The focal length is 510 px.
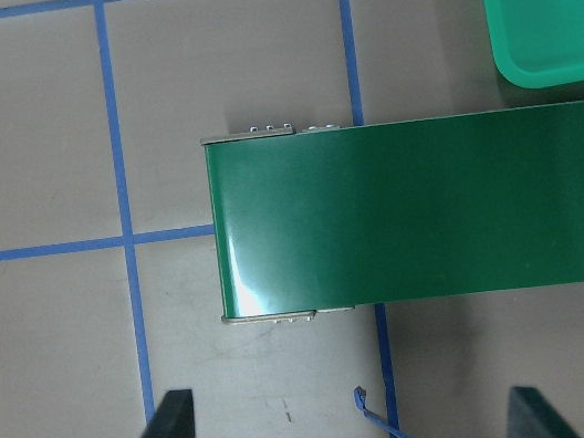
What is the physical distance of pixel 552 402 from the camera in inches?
19.39

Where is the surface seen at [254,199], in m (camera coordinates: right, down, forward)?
(-0.031, -0.016, 0.434)

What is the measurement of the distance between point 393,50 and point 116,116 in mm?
280

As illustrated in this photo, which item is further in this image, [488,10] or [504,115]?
[488,10]

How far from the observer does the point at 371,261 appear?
0.429m

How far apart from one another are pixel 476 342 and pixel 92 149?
0.424 meters

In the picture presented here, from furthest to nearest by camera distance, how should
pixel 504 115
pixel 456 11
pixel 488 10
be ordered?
pixel 456 11
pixel 488 10
pixel 504 115

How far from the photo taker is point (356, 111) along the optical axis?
1.626 feet

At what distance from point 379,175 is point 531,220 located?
131mm

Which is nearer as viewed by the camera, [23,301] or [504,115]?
[504,115]

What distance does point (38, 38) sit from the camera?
20.37 inches

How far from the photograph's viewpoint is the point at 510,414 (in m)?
0.143

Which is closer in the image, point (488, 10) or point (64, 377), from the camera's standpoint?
point (488, 10)

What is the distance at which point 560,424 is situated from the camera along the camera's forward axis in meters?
0.121

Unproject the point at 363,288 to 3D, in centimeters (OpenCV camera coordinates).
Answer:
(6.0, 5.8, 43.0)

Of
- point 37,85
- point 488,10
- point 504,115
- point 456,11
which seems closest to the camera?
point 504,115

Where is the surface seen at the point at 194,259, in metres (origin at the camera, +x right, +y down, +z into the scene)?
(-0.097, 0.040, 0.515)

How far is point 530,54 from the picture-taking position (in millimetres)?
478

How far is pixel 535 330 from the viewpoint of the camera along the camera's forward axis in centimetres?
49.1

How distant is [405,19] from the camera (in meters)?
0.488

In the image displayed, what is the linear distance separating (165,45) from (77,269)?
239 mm

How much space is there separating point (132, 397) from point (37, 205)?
0.216 meters

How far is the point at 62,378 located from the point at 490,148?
46.7 centimetres
